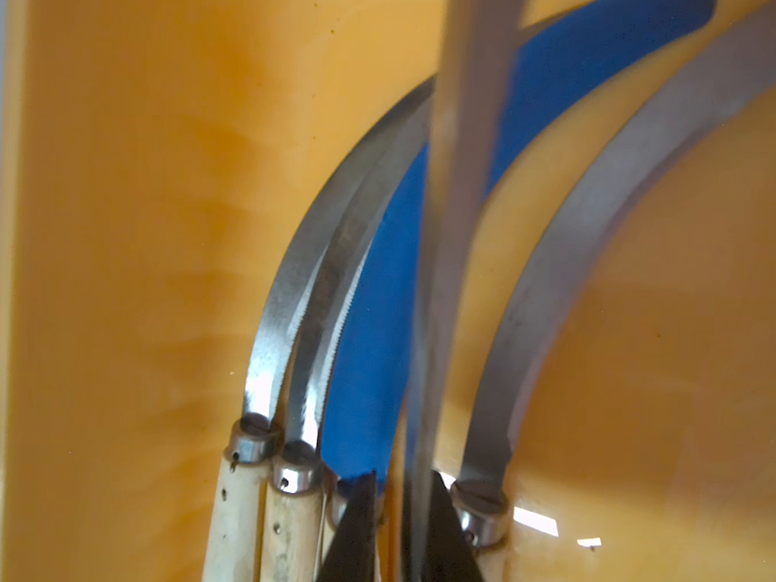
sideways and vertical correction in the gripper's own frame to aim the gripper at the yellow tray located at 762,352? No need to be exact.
Move the gripper 9 centimeters right and 3 centimeters up.
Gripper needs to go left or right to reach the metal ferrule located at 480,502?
Right, I think.
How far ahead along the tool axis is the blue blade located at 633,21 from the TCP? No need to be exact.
The blue blade located at 633,21 is 5 centimeters ahead.
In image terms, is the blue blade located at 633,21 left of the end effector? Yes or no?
no
